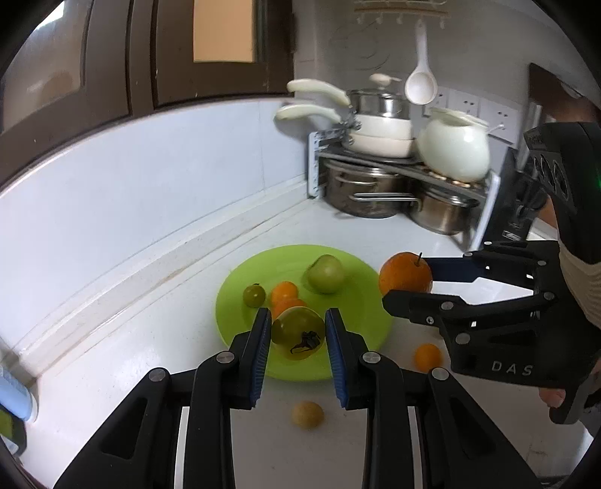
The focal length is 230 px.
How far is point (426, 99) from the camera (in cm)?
33.7
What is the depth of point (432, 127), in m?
0.32
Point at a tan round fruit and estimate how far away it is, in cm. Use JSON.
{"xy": [307, 415], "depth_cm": 16.5}
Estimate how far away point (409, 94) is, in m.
0.35
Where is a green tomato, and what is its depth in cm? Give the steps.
Location: (253, 296)
Edge pixels: (242, 295), (265, 295)
Span in the image = 265 - 242 = 23 px
Actual span ≈ 2.9 cm
Depth = focal length × actual span / span in the image = 230 × 2.9 / 23 = 29.0 cm
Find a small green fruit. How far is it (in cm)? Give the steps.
Location: (326, 275)
Edge pixels: (314, 262), (340, 288)
Span in the image = √((340 - 314)² + (288 - 262)²) = 37 px
Actual span ≈ 4.7 cm
Depth = focal length × actual span / span in the image = 230 × 4.7 / 37 = 29.2 cm
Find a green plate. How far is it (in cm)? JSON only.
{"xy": [357, 301], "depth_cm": 29.0}
